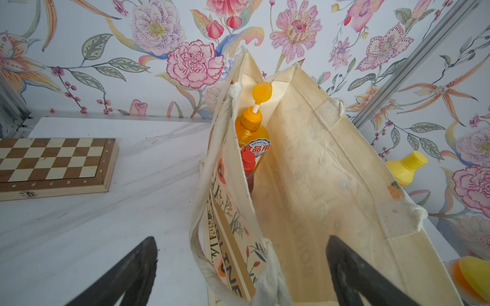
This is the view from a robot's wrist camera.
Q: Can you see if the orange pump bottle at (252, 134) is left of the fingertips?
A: No
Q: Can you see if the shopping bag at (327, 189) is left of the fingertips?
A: No
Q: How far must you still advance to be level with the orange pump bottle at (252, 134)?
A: 20.4 centimetres
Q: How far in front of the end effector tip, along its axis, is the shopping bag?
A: 13.8 centimetres
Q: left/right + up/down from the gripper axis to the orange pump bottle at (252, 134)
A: Right 1.7 centimetres, down 2.1 centimetres
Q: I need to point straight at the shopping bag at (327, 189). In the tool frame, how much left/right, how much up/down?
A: Right 12.5 centimetres, down 7.6 centimetres
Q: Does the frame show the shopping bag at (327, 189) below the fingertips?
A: No
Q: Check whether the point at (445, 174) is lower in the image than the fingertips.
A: No
